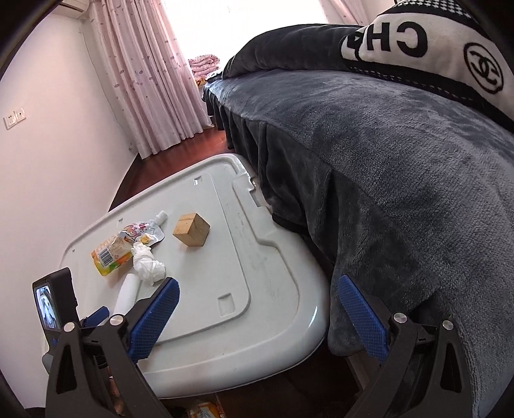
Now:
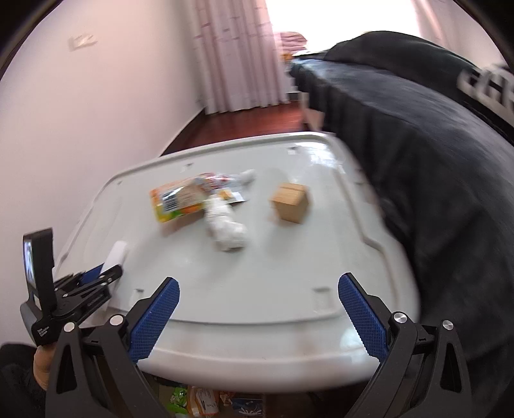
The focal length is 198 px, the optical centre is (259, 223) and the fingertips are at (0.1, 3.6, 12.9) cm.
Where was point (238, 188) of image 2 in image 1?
[155, 231]
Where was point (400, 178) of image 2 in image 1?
[274, 174]
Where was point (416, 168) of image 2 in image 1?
[282, 160]
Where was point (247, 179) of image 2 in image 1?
[161, 221]
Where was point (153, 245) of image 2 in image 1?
[106, 296]
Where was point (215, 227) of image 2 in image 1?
[137, 269]
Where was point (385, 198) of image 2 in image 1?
[270, 197]
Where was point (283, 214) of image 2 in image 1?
[187, 242]
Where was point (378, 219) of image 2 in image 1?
[269, 218]
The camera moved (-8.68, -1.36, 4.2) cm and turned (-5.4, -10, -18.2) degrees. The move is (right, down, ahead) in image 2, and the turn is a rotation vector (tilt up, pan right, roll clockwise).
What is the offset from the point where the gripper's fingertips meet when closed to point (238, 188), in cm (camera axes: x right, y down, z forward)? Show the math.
Same point in image 1: (155, 231)
Lens distortion: too large to triangulate
Estimated depth ≈ 30.4 cm
Right of the camera = (x - centre x) × depth / focal length = (238 - 259) × 30.4 / 198 = -3.2 cm
Down from the camera = (y - centre y) × depth / focal length = (188 - 223) × 30.4 / 198 = -5.4 cm
From the fingertips = (right, down, depth) - fingertips = (-3.2, -5.4, 30.4) - (0.1, 3.6, 12.9) = (-3.3, -9.0, 17.5) cm
If I closed now, would that point be between the fingertips? no
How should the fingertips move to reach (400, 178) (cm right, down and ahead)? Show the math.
Same point in image 1: (274, 174)
Lens distortion: too large to triangulate
Estimated depth ≈ 18.9 cm
Right of the camera ≈ 17.0 cm
Down from the camera ≈ -5.4 cm
From the fingertips = (right, down, depth) - fingertips = (17.0, -5.4, 18.9) - (0.1, 3.6, 12.9) = (16.9, -9.0, 6.0) cm
If I closed now, would that point be between the fingertips? no
